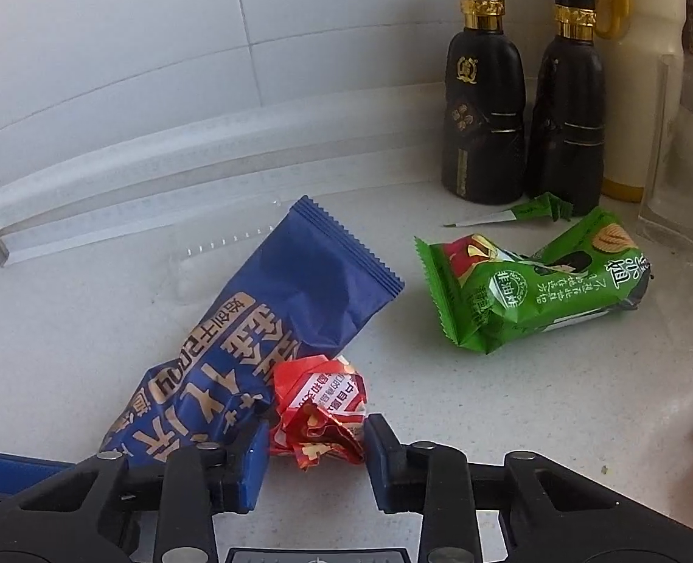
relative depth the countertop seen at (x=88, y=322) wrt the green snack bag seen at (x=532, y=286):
0.066 metres
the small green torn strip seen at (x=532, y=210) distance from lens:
0.275 metres
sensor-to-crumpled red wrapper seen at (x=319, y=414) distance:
0.123 metres
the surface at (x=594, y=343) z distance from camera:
0.195 metres
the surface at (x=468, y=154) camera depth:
0.282 metres
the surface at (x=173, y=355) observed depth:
0.221 metres
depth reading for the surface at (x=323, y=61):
0.293 metres
